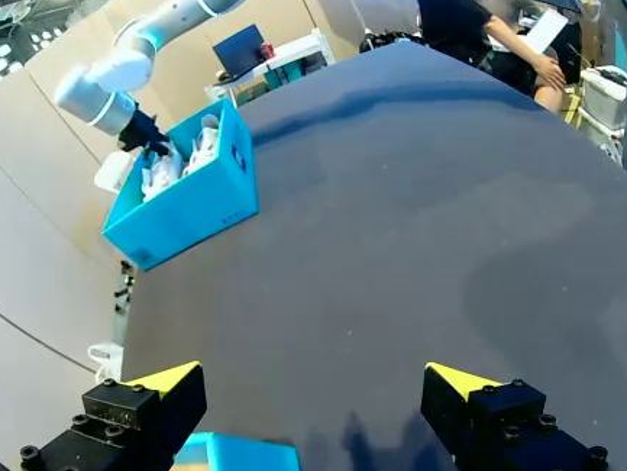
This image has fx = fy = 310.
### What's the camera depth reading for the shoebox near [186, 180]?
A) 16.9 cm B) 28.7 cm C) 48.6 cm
C

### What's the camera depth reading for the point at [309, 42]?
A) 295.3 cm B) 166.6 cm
B

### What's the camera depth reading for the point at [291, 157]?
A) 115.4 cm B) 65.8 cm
B

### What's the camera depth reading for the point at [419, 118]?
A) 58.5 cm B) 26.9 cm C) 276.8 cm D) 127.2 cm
A

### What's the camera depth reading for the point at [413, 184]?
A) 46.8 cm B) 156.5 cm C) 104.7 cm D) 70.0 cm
A

